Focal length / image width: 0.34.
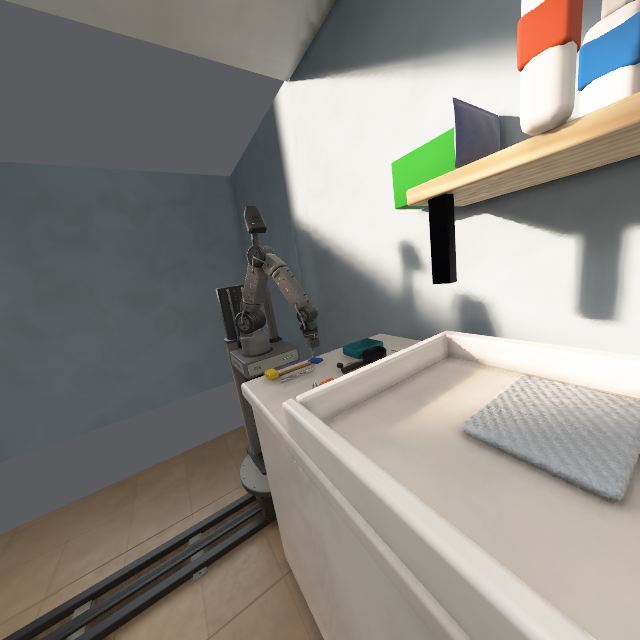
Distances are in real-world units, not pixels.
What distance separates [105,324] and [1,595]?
206.9cm

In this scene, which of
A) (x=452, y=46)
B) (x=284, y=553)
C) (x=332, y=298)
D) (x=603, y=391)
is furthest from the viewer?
(x=332, y=298)

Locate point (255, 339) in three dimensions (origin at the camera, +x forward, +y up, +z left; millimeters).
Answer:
(1217, -96, 318)

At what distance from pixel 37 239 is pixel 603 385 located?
12.788ft

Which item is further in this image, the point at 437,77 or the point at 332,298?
the point at 332,298

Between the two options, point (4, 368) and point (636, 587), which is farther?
point (4, 368)

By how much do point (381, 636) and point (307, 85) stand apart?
2365 millimetres

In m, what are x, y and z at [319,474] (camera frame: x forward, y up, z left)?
(0.517, -0.323, 0.001)

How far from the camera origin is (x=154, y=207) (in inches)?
109.39

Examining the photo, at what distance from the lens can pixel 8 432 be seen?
92.00 inches

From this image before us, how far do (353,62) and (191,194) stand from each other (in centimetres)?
243.2

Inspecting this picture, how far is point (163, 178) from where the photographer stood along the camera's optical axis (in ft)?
9.182

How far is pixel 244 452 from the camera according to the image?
1.965 m

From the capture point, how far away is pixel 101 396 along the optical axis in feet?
8.789

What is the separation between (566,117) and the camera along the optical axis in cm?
48.3

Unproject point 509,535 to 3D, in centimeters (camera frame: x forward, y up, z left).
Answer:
(35.5, -31.0, -27.2)

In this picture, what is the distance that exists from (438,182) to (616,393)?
0.712 meters

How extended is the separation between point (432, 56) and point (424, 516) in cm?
143.1

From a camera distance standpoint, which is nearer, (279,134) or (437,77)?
(437,77)

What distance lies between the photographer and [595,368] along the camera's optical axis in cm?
64.2

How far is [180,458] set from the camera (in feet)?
6.587

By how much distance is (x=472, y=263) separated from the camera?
99.1 centimetres

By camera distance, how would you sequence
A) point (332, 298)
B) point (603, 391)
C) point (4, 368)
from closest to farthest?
point (603, 391) < point (332, 298) < point (4, 368)
